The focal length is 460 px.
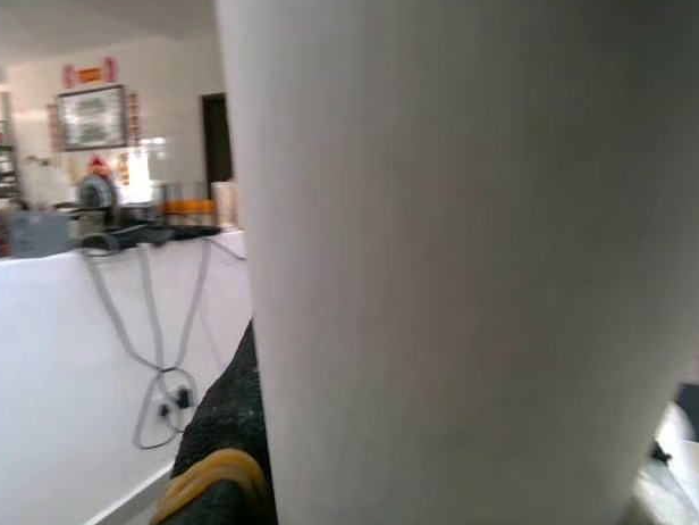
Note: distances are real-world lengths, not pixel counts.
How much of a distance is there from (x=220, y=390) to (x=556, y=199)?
60mm

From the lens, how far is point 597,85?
49 millimetres

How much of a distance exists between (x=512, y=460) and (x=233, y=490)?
0.130 ft

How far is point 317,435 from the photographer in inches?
2.43

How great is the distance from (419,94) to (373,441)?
4.2cm

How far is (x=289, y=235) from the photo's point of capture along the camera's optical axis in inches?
2.20

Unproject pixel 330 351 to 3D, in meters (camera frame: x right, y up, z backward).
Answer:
(-0.002, -0.011, -0.057)

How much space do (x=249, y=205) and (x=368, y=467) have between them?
3.8cm

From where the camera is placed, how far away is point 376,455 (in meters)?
0.060

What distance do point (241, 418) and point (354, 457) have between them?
22mm

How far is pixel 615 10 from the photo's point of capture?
0.153 ft

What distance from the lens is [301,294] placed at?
0.187 feet

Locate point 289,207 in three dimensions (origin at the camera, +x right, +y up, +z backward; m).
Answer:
(-0.007, 0.007, -0.055)

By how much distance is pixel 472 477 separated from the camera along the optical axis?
58mm

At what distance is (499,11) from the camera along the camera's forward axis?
1.85 inches

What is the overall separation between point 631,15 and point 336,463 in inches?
2.46

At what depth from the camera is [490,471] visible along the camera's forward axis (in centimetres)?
5.8

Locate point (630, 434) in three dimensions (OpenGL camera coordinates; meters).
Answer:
(0.036, -0.022, -0.059)
